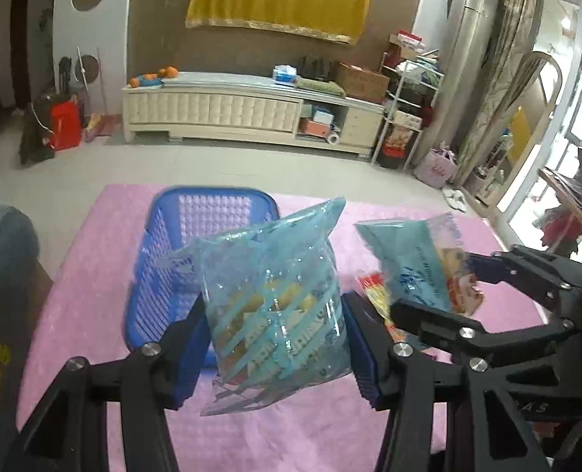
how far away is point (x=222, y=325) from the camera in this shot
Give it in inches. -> 3.7in
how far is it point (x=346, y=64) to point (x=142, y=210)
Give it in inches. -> 65.7in
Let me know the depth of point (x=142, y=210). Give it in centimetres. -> 47.7cm
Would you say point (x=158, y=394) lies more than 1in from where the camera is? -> yes
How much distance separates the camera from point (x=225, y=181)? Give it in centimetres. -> 131.5cm
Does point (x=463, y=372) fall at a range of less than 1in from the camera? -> no
